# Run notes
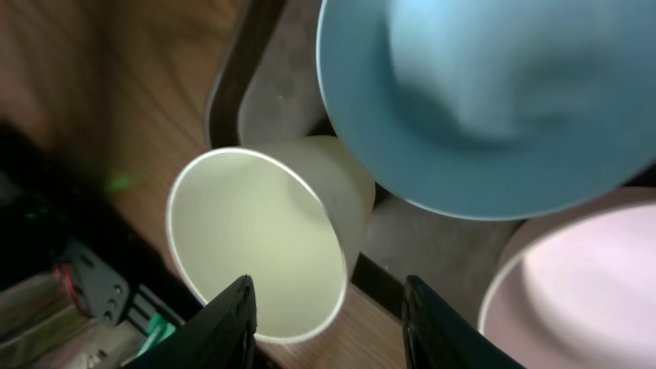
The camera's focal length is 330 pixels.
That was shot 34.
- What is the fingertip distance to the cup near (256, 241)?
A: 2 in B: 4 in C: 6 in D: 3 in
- D
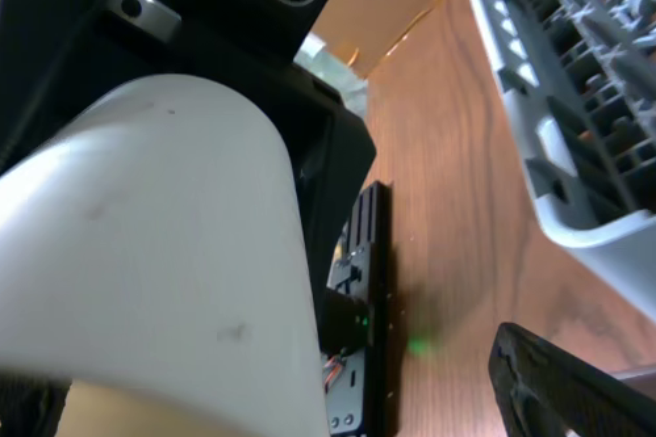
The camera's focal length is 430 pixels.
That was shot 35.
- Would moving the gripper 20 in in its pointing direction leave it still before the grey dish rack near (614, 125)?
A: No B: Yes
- A
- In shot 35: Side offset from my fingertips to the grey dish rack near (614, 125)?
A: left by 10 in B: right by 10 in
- B
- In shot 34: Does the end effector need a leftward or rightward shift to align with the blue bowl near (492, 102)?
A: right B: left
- A
